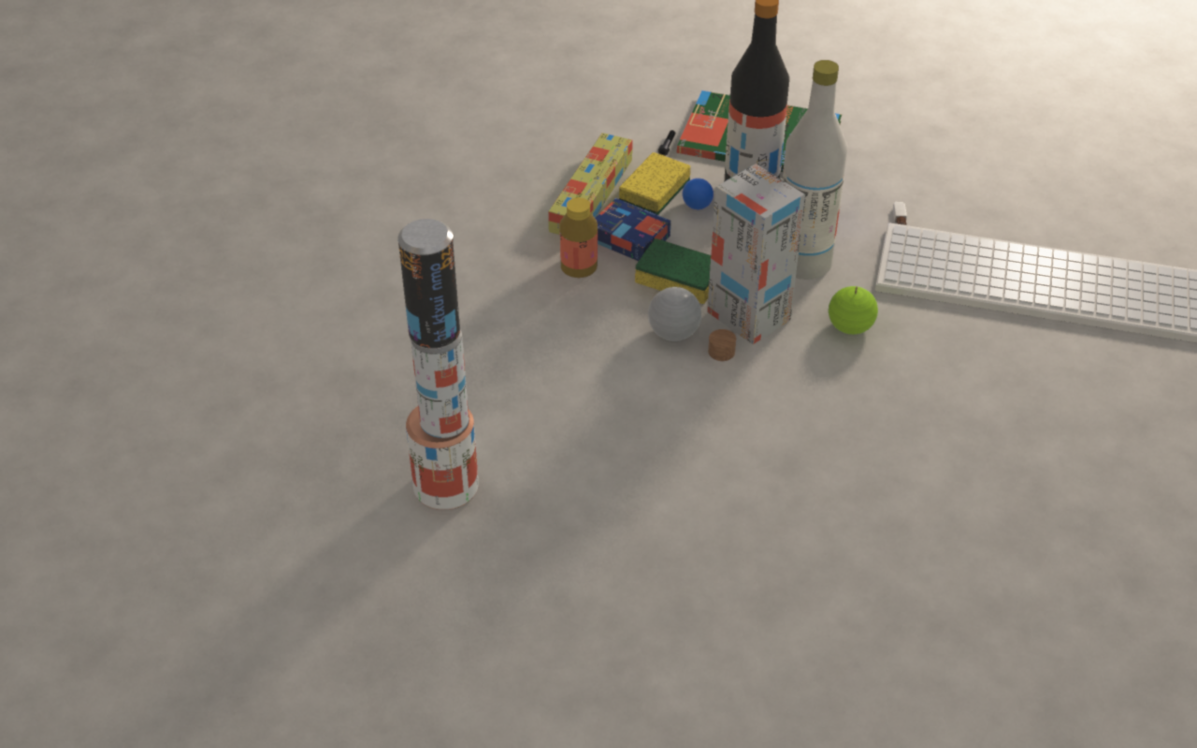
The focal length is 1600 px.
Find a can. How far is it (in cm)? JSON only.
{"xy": [429, 283], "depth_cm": 156.5}
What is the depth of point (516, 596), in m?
1.712
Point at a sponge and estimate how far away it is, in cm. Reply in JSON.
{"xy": [674, 268], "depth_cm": 205.0}
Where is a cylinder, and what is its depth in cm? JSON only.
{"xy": [722, 345], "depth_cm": 195.8}
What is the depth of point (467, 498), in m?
1.797
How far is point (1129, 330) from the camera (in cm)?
200.5
